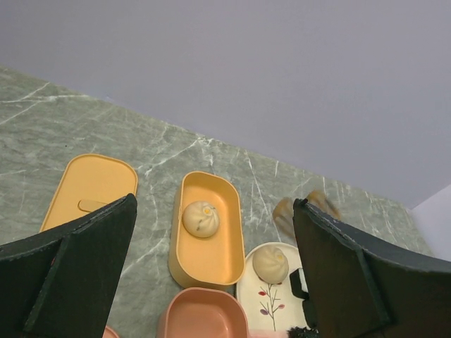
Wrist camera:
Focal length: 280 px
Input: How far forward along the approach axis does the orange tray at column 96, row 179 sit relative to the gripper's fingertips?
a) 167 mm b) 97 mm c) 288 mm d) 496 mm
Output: a
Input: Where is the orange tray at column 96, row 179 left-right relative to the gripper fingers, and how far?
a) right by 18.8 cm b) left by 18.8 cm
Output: b
